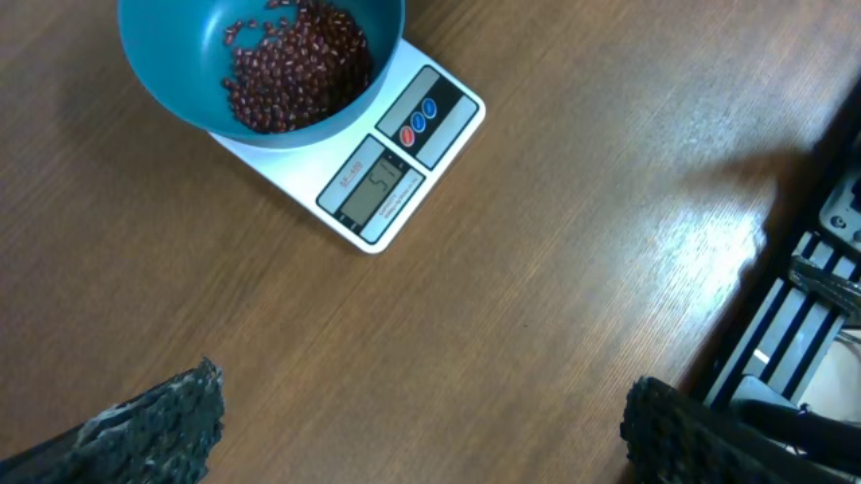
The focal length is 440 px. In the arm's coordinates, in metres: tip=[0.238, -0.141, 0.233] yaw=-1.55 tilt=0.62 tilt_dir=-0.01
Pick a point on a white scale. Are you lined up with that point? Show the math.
White scale: at (359, 176)
Spot straight below the gripper: (423, 339)
Gap right in the image ≈ -0.048 m
Gap up in the image ≈ 0.121 m
Image right, in the arm's axes = (cos(yaw), sin(yaw)) = (cos(-1.55), sin(-1.55)) = (0.021, -1.000)
Image up, in the arm's axes = (-sin(yaw), cos(yaw)) = (1.000, 0.021)
Move = gap right × image right + gap up × image up = -0.048 × (0.021, -1.000) + 0.121 × (1.000, 0.021) = (0.120, 0.051) m
Goal = tip + move = (0.238, -0.141) + (0.120, 0.051) = (0.358, -0.090) m
Length of the move = √(0.120² + 0.051²) = 0.130 m
Lined up (within 0.02 m)? 0.130 ≥ 0.02, so no
